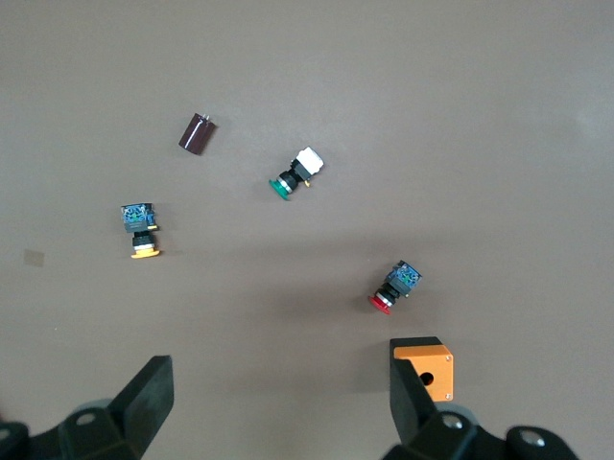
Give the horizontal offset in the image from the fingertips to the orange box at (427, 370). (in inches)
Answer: right: 7.1 inches
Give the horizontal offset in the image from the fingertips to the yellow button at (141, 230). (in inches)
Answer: left: 8.9 inches
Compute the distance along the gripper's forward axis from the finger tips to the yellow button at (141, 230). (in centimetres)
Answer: 37.0 centimetres
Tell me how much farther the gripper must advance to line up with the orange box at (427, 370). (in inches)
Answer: 13.4 inches
